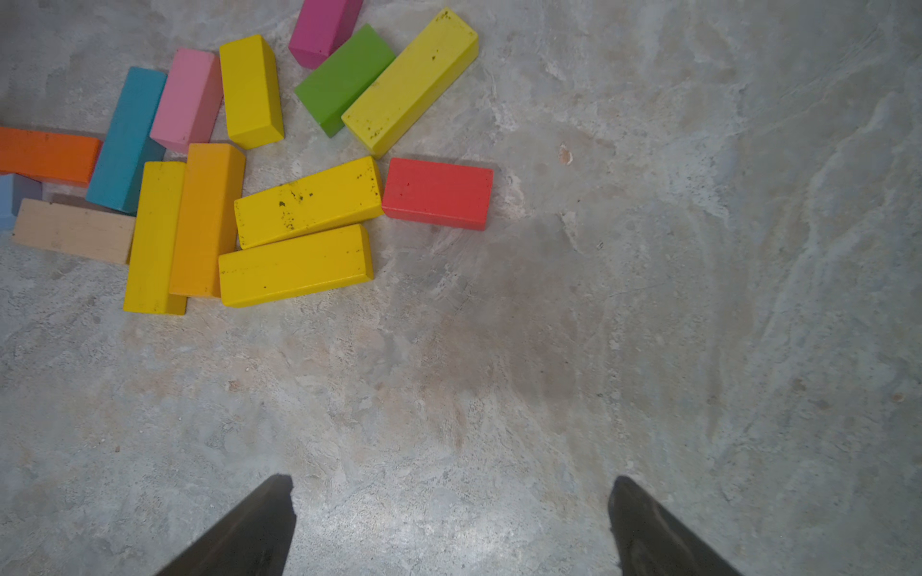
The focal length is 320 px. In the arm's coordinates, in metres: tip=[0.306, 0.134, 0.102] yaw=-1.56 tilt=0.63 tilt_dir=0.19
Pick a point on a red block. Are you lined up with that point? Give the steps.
Red block: at (438, 193)
Going straight down, the gripper lands at: (468, 427)
Gap right in the picture ≈ -0.017 m
Gap up in the picture ≈ 0.122 m
Picture right, in the arm's axes = (cos(yaw), sin(yaw)) = (cos(-1.56), sin(-1.56)) = (0.011, -1.000)
Picture up, in the arm's axes = (-sin(yaw), cos(yaw)) = (1.000, 0.011)
Move = gap right · picture right + gap up · picture up = -0.017 · (0.011, -1.000) + 0.122 · (1.000, 0.011) = (0.122, 0.018) m
Goal = tip + move = (0.306, 0.134) + (0.122, 0.018) = (0.428, 0.152) m
Length of the move = √(0.122² + 0.018²) = 0.123 m
Lined up (within 0.02 m)? 0.123 ≥ 0.02, so no
